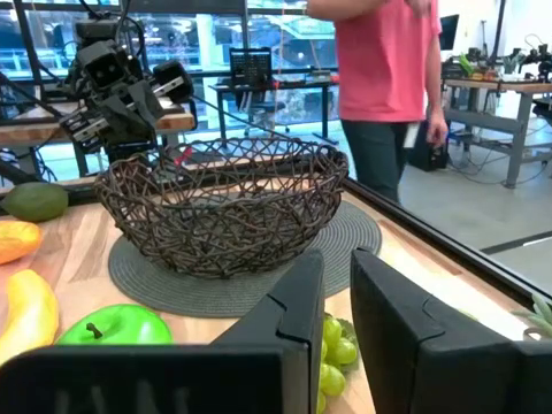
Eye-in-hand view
Prompt: Sliding the apple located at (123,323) straight sideways in the image until it meets the banana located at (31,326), which direction would it travel: right or left?
Response: Left.

Prompt: If the banana tows the apple behind it, which way is the pair heading in the image, right or left?
Response: Left.

